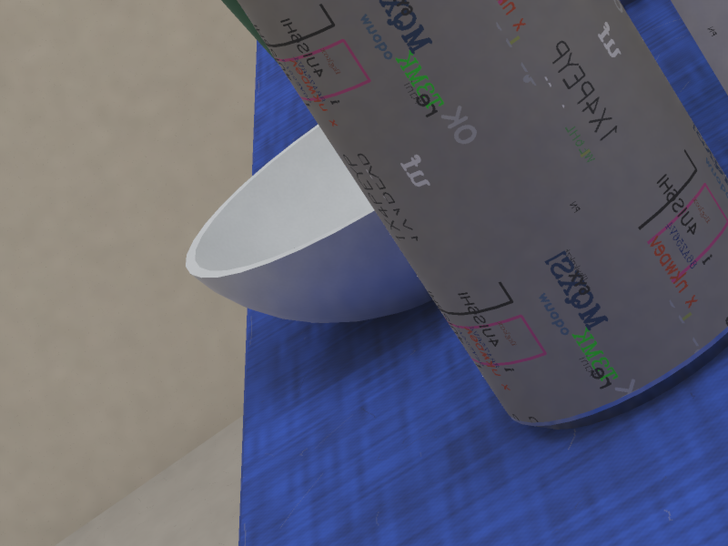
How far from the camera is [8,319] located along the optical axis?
3.575 meters

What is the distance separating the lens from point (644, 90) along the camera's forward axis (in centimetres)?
51.4

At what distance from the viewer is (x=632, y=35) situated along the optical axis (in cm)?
51.9

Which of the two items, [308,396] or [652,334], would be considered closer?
[652,334]

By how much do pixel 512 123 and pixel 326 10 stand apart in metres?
0.043

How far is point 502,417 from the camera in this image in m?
0.561

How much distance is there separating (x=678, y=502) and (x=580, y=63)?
0.091 m

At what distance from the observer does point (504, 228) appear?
50.7 centimetres

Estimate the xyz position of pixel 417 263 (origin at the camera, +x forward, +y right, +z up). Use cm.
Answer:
(52.8, 1.1, 0.2)

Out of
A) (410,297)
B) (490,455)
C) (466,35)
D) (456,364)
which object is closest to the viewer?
(466,35)

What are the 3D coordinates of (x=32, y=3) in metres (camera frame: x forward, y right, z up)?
(3.503, -0.455, 0.370)

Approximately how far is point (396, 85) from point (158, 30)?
3076 mm

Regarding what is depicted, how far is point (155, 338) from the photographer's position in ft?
11.886

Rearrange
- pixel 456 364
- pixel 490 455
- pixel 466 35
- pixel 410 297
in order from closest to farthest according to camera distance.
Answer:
pixel 466 35
pixel 490 455
pixel 456 364
pixel 410 297

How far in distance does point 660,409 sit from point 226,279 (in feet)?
0.542

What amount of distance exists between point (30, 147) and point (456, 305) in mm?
3056

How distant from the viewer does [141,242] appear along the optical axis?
11.792ft

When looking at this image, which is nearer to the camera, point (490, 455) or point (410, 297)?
point (490, 455)

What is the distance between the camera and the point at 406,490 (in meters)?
0.557

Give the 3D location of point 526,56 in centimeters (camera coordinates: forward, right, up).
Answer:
(49.8, 3.2, 4.2)

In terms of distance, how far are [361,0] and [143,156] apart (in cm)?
309.8

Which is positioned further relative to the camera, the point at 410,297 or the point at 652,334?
the point at 410,297

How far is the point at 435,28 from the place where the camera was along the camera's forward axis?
493mm
